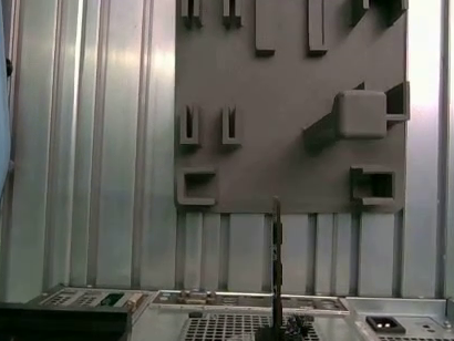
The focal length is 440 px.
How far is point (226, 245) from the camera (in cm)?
39.7
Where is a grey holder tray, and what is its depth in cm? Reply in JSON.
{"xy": [291, 85], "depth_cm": 39.5}
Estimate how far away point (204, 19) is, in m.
0.396
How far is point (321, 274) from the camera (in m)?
0.395
